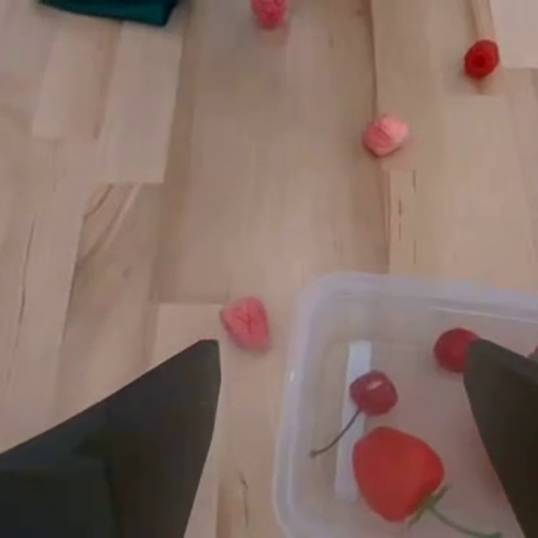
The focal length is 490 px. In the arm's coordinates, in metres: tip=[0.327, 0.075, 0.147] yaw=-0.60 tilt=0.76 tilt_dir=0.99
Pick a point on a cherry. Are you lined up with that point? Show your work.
Cherry: at (371, 392)
Spot straight below the gripper: (328, 425)
Offset right in the image ≈ 0.023 m
Offset up in the image ≈ 0.017 m
Image right, in the arm's axes = (cos(yaw), sin(yaw)) = (cos(-0.60), sin(-0.60)) = (0.825, -0.565)
Image up, in the arm's axes = (-sin(yaw), cos(yaw)) = (0.565, 0.825)
Move = offset right * image right + offset up * image up = 0.023 * (0.825, -0.565) + 0.017 * (0.565, 0.825) = (0.029, 0.001) m
New position = tip + move = (0.327, 0.075) + (0.029, 0.001) = (0.356, 0.076) m
Distance to move = sqrt(0.029^2 + 0.001^2) = 0.029 m
Lined up (within 0.02 m)? 0.029 >= 0.02, so no
